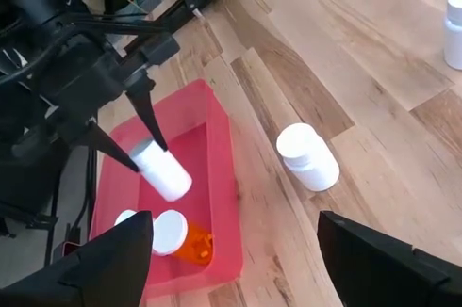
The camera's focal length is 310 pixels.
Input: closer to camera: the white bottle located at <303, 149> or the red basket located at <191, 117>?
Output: white bottle
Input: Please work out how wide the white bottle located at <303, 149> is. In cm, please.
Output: 3.8
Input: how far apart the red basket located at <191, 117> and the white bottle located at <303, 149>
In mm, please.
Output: 226
